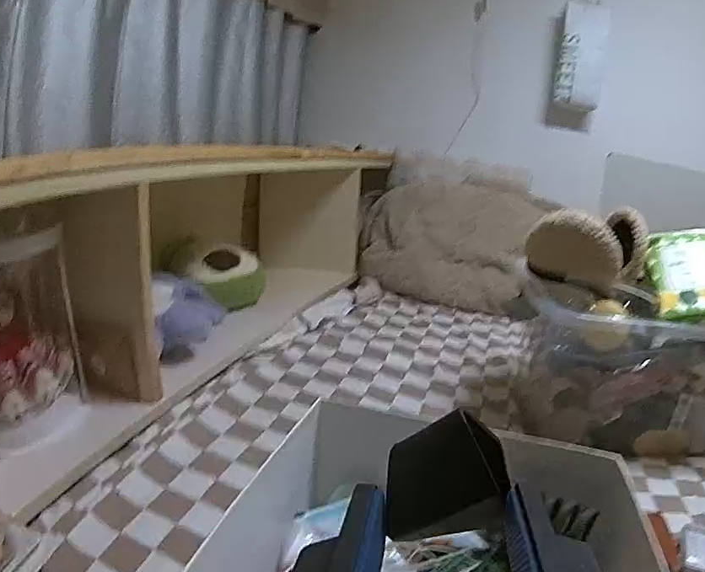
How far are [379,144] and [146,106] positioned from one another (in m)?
0.738

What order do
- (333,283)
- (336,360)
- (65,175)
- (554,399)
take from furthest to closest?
(333,283) > (336,360) > (554,399) > (65,175)

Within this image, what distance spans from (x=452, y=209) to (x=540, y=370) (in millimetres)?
617

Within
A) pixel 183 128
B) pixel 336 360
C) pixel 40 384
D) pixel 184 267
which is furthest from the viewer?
pixel 183 128

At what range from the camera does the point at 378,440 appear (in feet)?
1.393

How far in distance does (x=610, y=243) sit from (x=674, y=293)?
11.0cm

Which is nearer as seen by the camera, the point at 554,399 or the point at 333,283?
the point at 554,399

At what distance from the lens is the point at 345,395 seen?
27.25 inches

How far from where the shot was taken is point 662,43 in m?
1.137

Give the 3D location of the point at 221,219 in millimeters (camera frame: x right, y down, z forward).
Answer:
(-289, -150, 1111)

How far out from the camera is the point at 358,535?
0.092 meters

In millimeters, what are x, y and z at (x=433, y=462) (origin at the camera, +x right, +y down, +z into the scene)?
(19, 42, 119)

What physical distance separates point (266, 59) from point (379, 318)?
755mm

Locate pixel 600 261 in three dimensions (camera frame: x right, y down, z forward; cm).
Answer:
(28.3, -3.5, 55.2)

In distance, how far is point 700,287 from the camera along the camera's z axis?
527mm

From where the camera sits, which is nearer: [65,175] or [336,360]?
[65,175]

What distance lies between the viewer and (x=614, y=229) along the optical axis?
614 mm

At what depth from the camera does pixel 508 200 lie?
116.8cm

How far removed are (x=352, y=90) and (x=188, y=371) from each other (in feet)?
3.527

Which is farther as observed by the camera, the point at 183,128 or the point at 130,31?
the point at 183,128

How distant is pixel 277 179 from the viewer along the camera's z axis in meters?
1.213

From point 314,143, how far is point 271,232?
1.364ft

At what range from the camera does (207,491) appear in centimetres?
45.6
